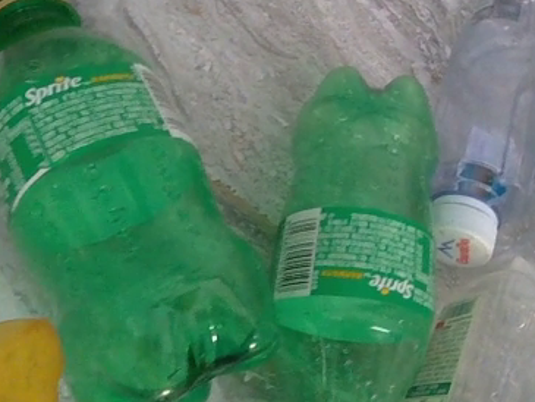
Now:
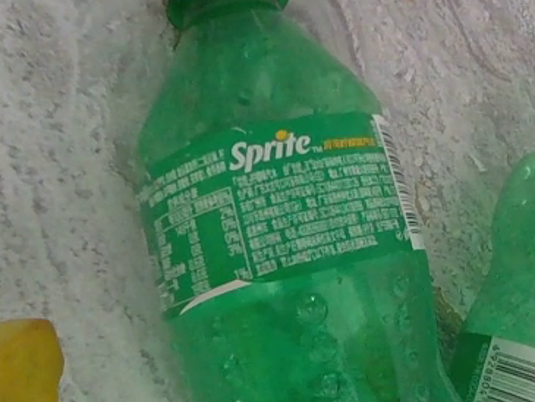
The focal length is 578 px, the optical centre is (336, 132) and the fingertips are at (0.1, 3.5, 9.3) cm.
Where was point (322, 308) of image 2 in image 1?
[101, 171]
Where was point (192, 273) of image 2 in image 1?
[14, 180]
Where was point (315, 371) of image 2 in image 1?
[106, 215]
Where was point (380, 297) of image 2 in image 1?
[145, 162]
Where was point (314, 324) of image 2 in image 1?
[98, 183]
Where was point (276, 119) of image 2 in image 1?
[56, 72]
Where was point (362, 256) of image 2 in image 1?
[126, 137]
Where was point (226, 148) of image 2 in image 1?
[22, 95]
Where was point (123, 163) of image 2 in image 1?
out of view
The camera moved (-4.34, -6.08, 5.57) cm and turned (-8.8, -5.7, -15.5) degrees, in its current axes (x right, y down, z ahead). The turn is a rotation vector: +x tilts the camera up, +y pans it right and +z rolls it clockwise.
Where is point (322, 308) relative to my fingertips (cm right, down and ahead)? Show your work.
In image 1: (101, 171)
Lens distortion: small
Corrected for the turn = (101, 171) rotated by (8.8, 5.7, 15.5) degrees = (173, 28)
Parallax in y = 28 − 308 = -280 px
Pixels from centre = 28 − 132 = -104 px
Depth = (focal length × move down − pixels from centre × move ahead) / parallax = (578 × (-6.08) − (-104) × 5.57) / (-280) = (-3514.24 − (-579.28)) / (-280) = -2934.96 / (-280) = 10.5 cm
Right of the camera = (x − centre x) × depth / focal length = (322 − 336) × 10.5 / 578 = -0.3 cm
Down from the camera = (y − centre y) × depth / focal length = (308 − 132) × 10.5 / 578 = 3.2 cm
Offset = (right, down, depth) − fingertips = (-0.3, 3.2, 10.5) − (0.1, 3.5, 9.3) = (-0.4, -0.3, 1.2) cm
Would closing now pinch that exact spot? maybe
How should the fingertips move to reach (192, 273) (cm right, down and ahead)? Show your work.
In image 1: (14, 180)
Lens distortion: small
Corrected for the turn = (14, 180) rotated by (8.8, 5.7, 15.5) degrees = (93, 15)
Parallax in y = 15 − 273 = -258 px
Pixels from centre = 15 − 132 = -117 px
Depth = (focal length × move down − pixels from centre × move ahead) / parallax = (578 × (-6.08) − (-117) × 5.57) / (-258) = (-3514.24 − (-651.69)) / (-258) = -2862.55 / (-258) = 11.1 cm
Right of the camera = (x − centre x) × depth / focal length = (192 − 336) × 11.1 / 578 = -2.8 cm
Down from the camera = (y − centre y) × depth / focal length = (273 − 132) × 11.1 / 578 = 2.7 cm
Offset = (right, down, depth) − fingertips = (-2.8, 2.7, 11.1) − (0.1, 3.5, 9.3) = (-2.9, -0.8, 1.8) cm
Would closing now pinch that exact spot? no
